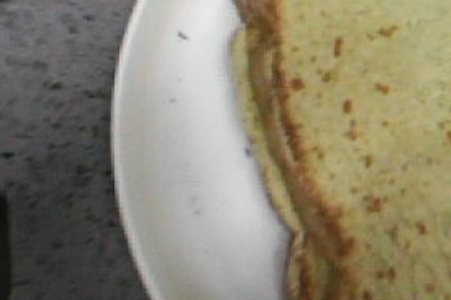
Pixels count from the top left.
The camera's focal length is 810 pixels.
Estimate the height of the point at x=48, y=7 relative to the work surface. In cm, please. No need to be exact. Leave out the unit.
0
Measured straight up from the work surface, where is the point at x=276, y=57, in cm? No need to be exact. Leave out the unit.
4
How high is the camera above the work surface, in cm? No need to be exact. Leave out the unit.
22
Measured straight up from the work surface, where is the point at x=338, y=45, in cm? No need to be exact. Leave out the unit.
4
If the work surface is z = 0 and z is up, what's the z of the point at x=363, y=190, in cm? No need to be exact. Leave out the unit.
4
